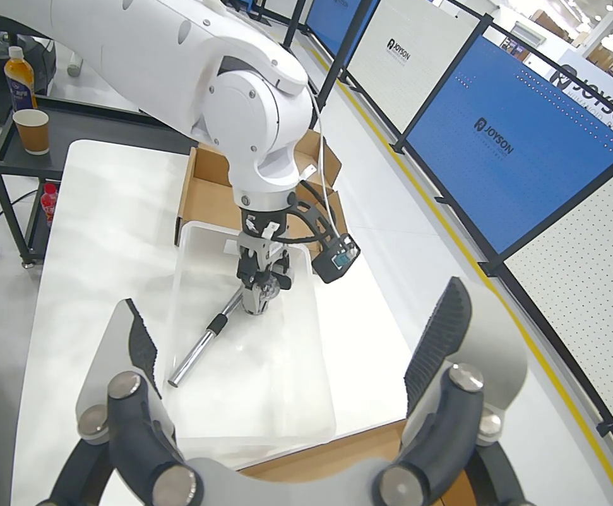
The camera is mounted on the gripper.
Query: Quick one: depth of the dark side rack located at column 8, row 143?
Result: About 69.7 cm
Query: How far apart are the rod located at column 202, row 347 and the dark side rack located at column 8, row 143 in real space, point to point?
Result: About 76.6 cm
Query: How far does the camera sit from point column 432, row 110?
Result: About 231.2 cm
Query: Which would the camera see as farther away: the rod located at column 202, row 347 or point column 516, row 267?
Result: Point column 516, row 267
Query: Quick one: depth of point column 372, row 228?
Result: About 182.1 cm
